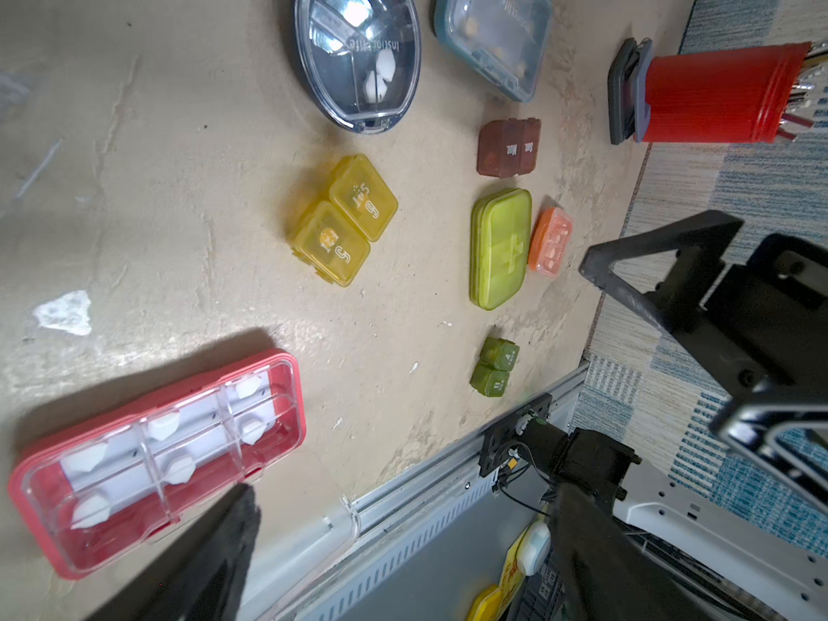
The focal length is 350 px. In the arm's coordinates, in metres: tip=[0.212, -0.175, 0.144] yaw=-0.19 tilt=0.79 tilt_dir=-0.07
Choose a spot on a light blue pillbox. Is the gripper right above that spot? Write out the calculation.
Light blue pillbox: pixel (494, 43)
Spot straight below the gripper: (232, 341)
Gap right in the image ≈ 0.178 m
Gap up in the image ≈ 0.143 m
Image right, in the arm's axes = (cos(yaw), sin(yaw)) = (cos(-0.19), sin(-0.19)) = (0.982, -0.189)
Image up, in the arm's axes = (-sin(yaw), cos(yaw)) = (0.189, 0.982)
Move = gap right · image right + gap up · image up = 0.178 · (0.982, -0.189) + 0.143 · (0.189, 0.982) = (0.202, 0.107) m
Target = tip + move = (0.212, -0.175) + (0.202, 0.107) = (0.414, -0.068) m
Distance to move = √(0.202² + 0.107²) = 0.229 m
Lined up (within 0.02 m)? 0.229 ≥ 0.02, so no
